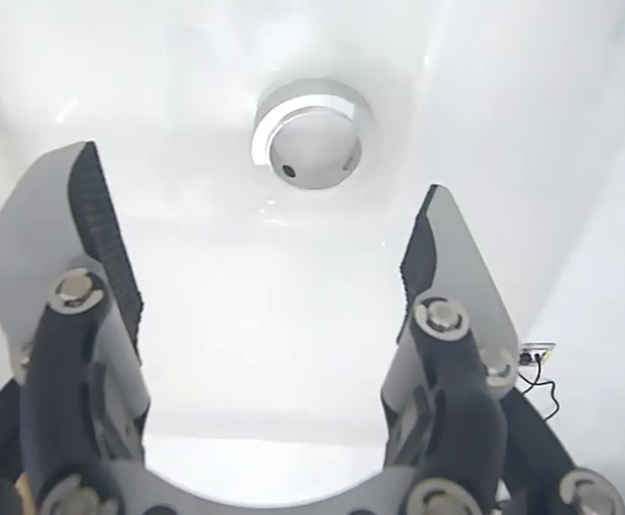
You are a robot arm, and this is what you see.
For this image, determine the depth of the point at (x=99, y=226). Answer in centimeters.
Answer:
About 10.4 cm.
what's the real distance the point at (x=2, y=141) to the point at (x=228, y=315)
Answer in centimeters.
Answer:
About 14.8 cm.
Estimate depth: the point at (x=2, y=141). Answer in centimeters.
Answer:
About 19.4 cm.
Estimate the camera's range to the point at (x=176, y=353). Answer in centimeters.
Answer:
About 30.7 cm.
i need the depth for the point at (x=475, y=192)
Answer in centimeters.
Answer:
About 22.1 cm.
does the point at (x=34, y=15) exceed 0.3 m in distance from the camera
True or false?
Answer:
False.
